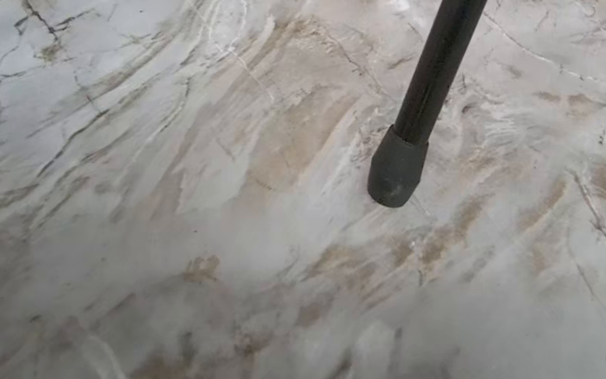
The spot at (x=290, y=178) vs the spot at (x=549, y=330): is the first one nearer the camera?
no
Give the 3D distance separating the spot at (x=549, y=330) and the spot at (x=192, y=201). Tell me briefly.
About 5.4 inches apart.
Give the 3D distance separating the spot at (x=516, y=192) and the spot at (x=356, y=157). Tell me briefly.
My estimate is 2.5 inches.
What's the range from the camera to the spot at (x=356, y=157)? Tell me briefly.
The camera is 8.1 inches from the spot at (x=356, y=157).
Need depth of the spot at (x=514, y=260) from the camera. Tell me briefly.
Roughly 6.6 inches.
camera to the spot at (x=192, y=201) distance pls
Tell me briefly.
The spot at (x=192, y=201) sits about 8.5 inches away.
